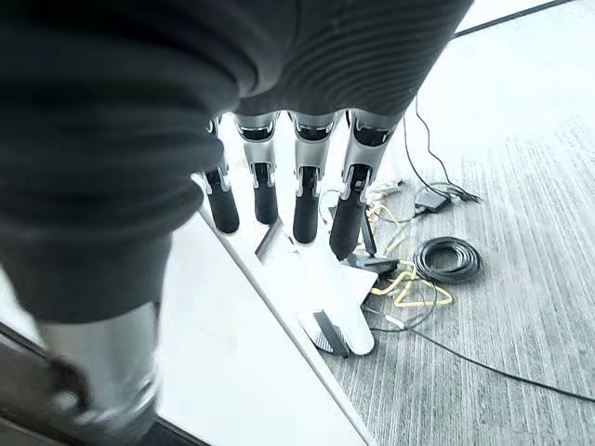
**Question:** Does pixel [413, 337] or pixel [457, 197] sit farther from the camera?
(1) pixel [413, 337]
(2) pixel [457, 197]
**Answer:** (2)

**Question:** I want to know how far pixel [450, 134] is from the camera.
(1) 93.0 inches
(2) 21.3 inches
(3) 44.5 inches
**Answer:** (3)

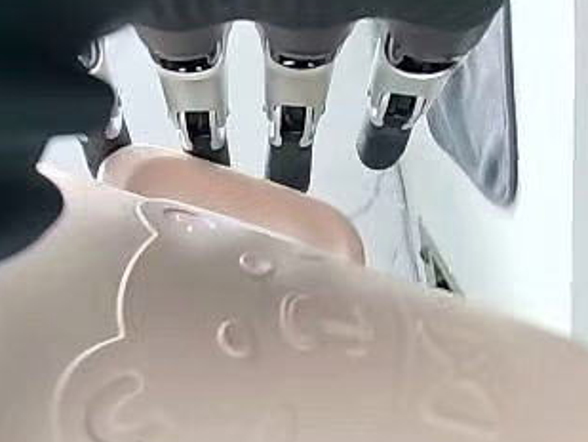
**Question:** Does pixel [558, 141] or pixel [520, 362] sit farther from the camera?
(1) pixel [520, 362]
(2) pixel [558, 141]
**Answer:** (2)

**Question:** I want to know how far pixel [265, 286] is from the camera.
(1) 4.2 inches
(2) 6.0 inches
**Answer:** (1)

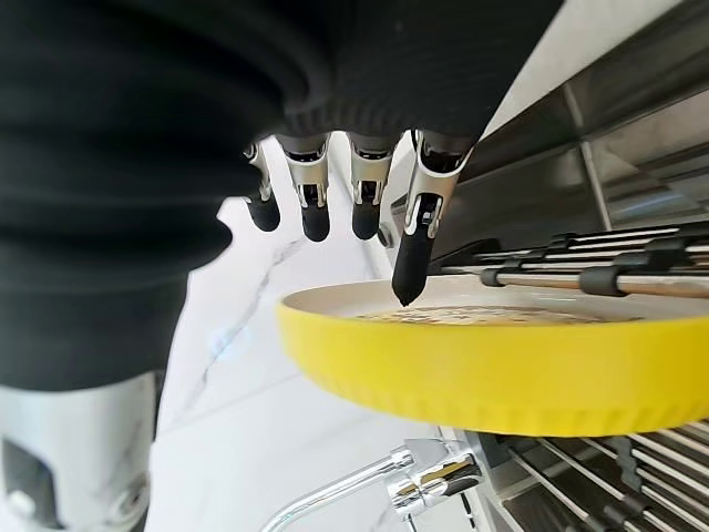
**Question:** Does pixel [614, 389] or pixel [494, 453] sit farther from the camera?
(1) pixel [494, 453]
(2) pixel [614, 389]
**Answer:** (1)

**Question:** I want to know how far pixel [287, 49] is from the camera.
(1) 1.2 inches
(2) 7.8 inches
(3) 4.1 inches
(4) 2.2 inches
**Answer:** (4)

